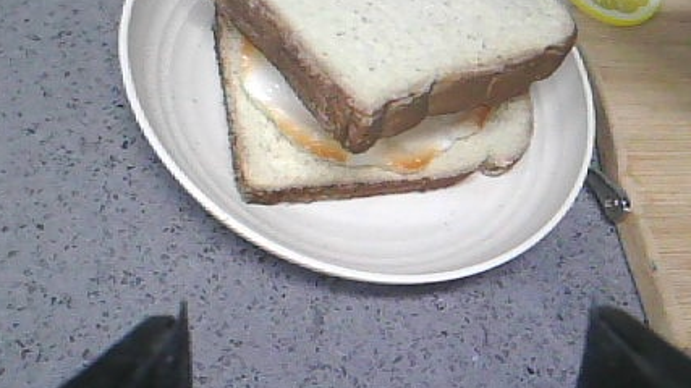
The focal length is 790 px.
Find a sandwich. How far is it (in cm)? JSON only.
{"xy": [405, 39], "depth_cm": 29.2}
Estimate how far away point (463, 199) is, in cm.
32.8
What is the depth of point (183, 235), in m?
0.289
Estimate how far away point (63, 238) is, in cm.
27.6
